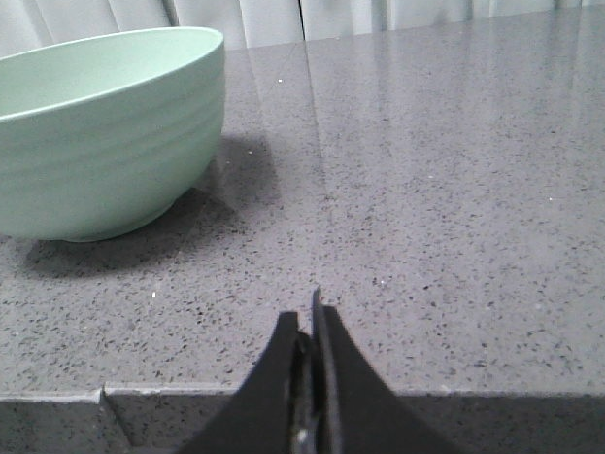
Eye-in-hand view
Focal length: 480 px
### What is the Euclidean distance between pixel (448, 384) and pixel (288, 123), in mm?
They're about 301 mm apart.

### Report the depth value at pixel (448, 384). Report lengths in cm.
It's 17.9 cm away.

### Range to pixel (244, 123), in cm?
Its depth is about 44.8 cm.

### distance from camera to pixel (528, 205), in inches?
I'd estimate 10.5 in.

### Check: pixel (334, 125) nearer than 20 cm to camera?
nope

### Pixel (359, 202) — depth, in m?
Maybe 0.295 m.

